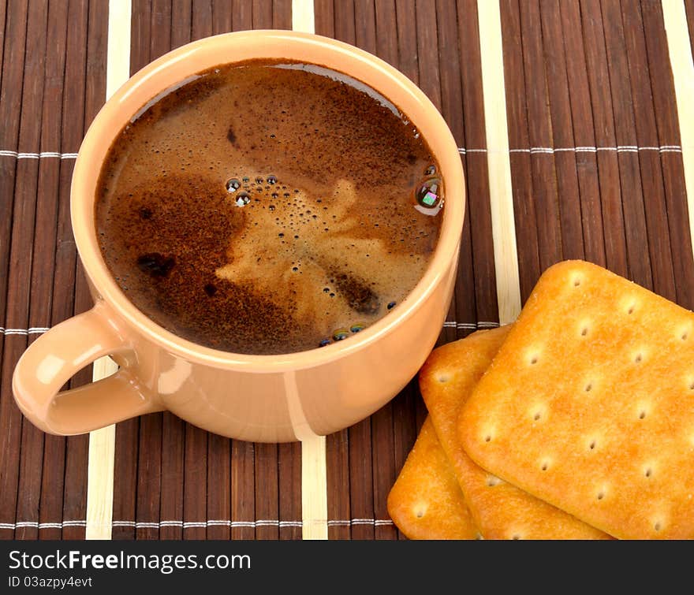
[INFO] the black coffee width across: 3.1 inches.
[INFO] width of the beige ceramic mug in scene: 3.4 inches.
[INFO] true width of the cup rim: 3.4 inches.
[INFO] measured depth of the black coffee: 13.8 inches.
